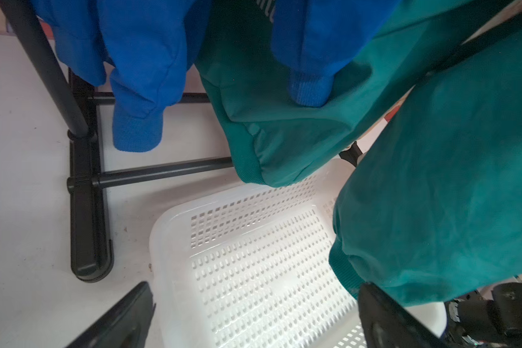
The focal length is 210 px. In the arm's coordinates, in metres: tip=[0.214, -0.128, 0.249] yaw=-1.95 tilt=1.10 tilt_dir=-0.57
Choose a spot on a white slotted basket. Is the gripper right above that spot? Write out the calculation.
White slotted basket: pixel (252, 298)
Going straight down, the gripper lands at: (190, 315)
Offset right in the image ≈ 0.086 m
Offset up in the image ≈ 0.021 m
Image right, in the arm's axes = (cos(yaw), sin(yaw)) = (cos(-1.95), sin(-1.95)) = (-0.370, -0.929)
Image up, in the arm's axes = (-sin(yaw), cos(yaw)) = (0.929, -0.370)
Move = offset right × image right + offset up × image up = 0.086 × (-0.370, -0.929) + 0.021 × (0.929, -0.370) = (-0.012, -0.088) m
New position = tip + move = (0.214, -0.128) + (-0.012, -0.088) = (0.202, -0.216) m
Length of the move = √((-0.012)² + (-0.088)²) = 0.089 m
Lined up (within 0.02 m)? 0.089 ≥ 0.02, so no
